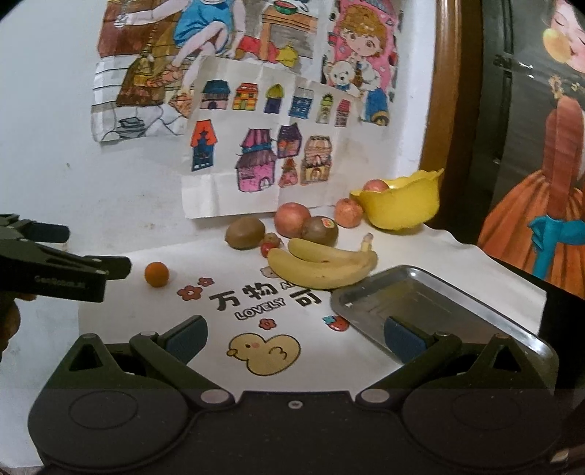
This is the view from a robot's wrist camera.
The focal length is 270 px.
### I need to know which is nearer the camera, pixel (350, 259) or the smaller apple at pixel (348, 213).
pixel (350, 259)

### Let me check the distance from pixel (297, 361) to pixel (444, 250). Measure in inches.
17.6 in

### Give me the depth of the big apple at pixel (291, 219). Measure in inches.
18.5 in

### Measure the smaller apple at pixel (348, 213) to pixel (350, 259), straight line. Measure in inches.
7.2 in

